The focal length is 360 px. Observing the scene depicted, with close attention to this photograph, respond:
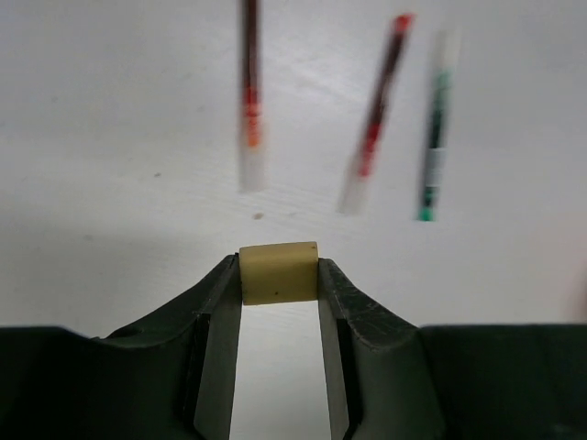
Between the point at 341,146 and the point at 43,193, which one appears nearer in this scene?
the point at 43,193

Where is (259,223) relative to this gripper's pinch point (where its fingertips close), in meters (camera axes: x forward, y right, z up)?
(0.101, -0.020, 0.018)

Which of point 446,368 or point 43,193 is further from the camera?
point 43,193

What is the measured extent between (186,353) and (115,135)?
7.07 inches

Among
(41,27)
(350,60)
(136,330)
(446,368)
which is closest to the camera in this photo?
(446,368)

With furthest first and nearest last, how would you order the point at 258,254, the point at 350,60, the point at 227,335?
the point at 350,60, the point at 258,254, the point at 227,335

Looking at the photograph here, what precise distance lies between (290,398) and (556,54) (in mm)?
363

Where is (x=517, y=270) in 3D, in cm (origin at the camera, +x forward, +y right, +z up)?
(35.0, 21.8, -4.5)

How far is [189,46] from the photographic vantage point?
20.8 cm

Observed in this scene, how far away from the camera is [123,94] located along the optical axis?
20.4 cm

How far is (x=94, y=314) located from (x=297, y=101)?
0.19 meters

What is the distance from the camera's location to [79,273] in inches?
8.71

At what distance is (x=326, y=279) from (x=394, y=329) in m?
0.05

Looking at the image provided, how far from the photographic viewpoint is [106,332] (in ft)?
0.78

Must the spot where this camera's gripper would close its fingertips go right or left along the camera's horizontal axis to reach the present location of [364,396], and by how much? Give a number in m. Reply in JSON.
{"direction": "right", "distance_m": 0.017}

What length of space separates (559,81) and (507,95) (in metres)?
0.06

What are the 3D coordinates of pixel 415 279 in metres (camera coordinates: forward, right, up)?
(0.310, 0.104, -0.047)

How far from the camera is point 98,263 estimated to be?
22.4cm

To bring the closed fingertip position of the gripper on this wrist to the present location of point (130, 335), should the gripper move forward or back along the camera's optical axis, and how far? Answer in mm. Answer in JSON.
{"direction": "back", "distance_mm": 80}

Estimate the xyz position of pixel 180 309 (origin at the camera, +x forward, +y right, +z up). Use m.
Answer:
(0.089, -0.029, -0.021)

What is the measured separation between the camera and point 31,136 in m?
0.20

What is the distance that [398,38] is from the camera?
244 millimetres

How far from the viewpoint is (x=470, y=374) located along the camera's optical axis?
31 mm

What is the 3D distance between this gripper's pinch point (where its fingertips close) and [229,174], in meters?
0.11

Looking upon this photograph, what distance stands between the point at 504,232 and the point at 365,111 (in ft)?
0.61

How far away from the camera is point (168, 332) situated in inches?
2.88

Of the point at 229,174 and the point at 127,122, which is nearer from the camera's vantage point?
the point at 127,122
